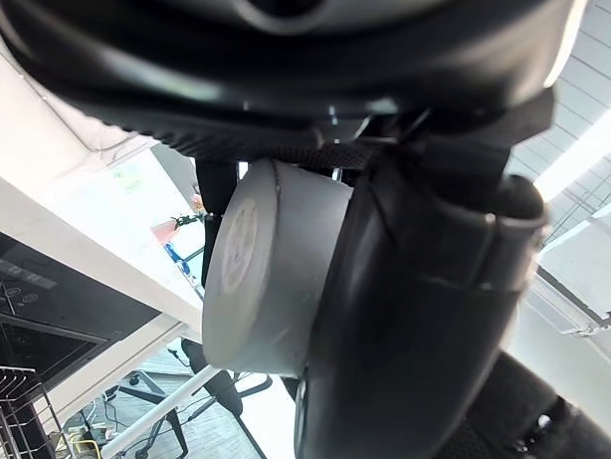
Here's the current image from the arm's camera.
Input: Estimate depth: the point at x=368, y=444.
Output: 6.3 centimeters
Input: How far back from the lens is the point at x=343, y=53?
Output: 4.4 centimeters
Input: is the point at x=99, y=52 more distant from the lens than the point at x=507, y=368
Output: no
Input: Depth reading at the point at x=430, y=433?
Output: 5.9 centimeters
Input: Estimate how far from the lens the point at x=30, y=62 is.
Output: 5.2 centimeters
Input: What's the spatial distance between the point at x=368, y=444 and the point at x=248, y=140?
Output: 6.8 centimeters
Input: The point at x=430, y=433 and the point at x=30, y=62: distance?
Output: 9.9 centimeters
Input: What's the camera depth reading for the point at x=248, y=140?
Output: 6.2 centimeters
